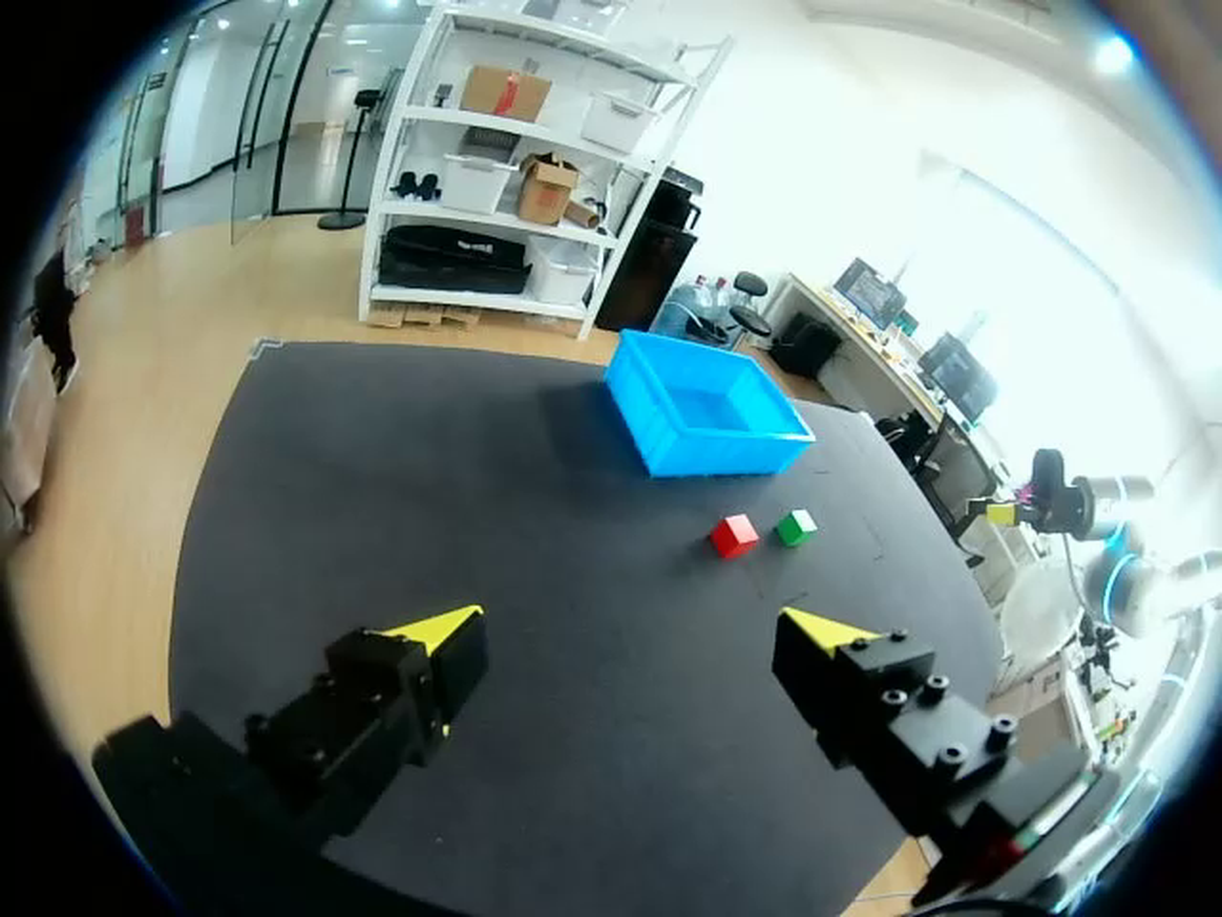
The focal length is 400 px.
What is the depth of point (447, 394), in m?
0.37
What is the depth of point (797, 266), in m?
2.48
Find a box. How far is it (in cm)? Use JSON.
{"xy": [715, 455], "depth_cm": 41.4}
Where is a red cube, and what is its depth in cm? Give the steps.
Position in the image: (730, 537)
Endpoints: (712, 547), (753, 526)
Apparent span = sqrt((753 - 712)**2 + (547 - 526)**2) = 46 px
Real span ~ 4.4 cm
Distance from the camera = focal length * real span / apparent span = 400 * 4.4 / 46 = 38.3 cm
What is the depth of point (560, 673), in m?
0.24
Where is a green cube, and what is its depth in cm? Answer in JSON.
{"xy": [797, 526], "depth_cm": 41.3}
